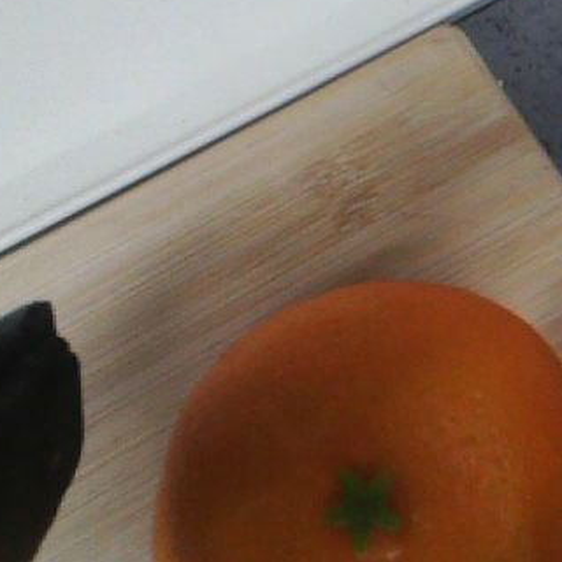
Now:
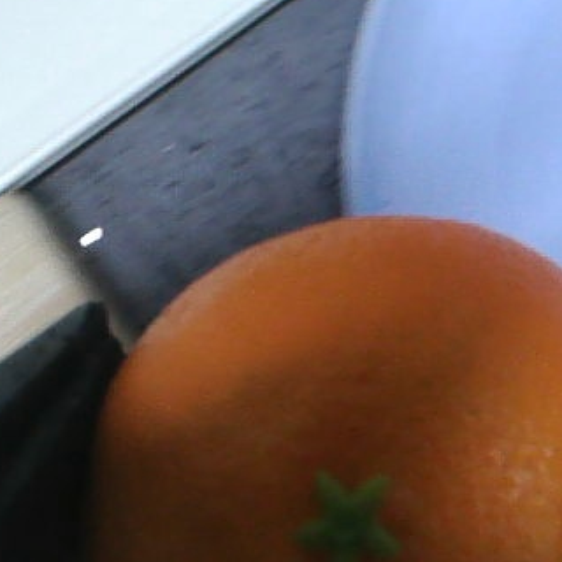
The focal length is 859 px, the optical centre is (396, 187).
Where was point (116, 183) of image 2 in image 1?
[529, 37]
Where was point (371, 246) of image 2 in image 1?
moved
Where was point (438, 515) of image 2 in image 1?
moved
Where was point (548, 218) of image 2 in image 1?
out of view
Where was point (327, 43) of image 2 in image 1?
out of view
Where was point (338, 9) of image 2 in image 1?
out of view
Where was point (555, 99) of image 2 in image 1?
out of view
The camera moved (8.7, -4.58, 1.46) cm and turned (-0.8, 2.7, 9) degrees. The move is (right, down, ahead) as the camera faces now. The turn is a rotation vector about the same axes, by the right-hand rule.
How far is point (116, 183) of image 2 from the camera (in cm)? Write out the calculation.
In image 1: (529, 37)
Lens distortion: small
Without the rotation = (529, 37) rotated by (0.8, -2.7, -9) degrees = (462, 10)
Shift in x = 462 - 116 = 346 px
Pixels from centre = 462 - 396 = 66 px
Depth = (focal length × move right - pixels from centre × move ahead) / shift = (859 × 8.7 - 66 × 1.46) / 346 = (7473.3 - 96.36) / 346 = 7376.94 / 346 = 21.3 cm
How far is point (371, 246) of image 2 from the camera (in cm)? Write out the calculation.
In image 1: it moved, so can't triangulate
Depth by eye ≈ 9.8 cm
